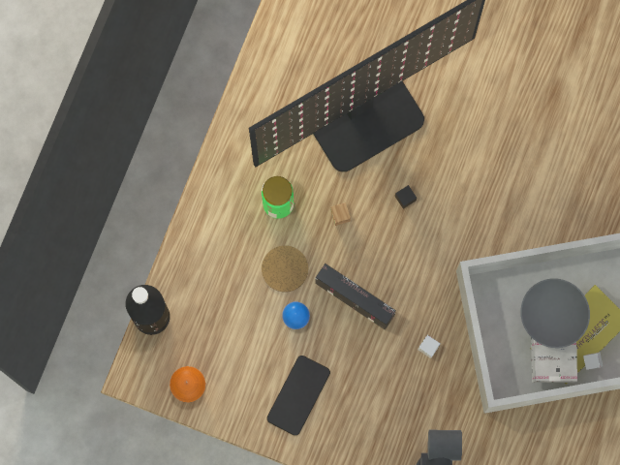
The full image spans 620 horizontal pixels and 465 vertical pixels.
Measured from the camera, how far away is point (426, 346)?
4.288m

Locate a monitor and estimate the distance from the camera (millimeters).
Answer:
(366, 97), 4232 millimeters

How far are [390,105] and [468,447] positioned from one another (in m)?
0.733

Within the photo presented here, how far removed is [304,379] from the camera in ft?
14.111

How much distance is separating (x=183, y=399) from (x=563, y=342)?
777mm

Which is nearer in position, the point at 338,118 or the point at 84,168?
the point at 338,118

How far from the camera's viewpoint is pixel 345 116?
14.433 ft

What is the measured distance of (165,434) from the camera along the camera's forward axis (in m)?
5.168

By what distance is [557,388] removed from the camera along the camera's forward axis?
4185 mm

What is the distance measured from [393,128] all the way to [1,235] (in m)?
1.304

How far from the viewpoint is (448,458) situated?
3875mm

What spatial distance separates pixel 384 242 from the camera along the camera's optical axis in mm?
4361

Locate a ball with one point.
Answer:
(295, 315)

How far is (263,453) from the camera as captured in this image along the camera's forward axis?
428.2 cm

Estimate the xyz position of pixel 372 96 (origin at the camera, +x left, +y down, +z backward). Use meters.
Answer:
(-0.127, -0.276, -4.255)

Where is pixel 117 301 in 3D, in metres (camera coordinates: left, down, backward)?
(0.480, 0.173, -5.228)

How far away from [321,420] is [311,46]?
2.600 ft

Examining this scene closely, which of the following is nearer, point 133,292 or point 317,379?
point 133,292

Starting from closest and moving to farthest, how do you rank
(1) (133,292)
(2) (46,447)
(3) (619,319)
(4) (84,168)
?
1. (1) (133,292)
2. (3) (619,319)
3. (4) (84,168)
4. (2) (46,447)
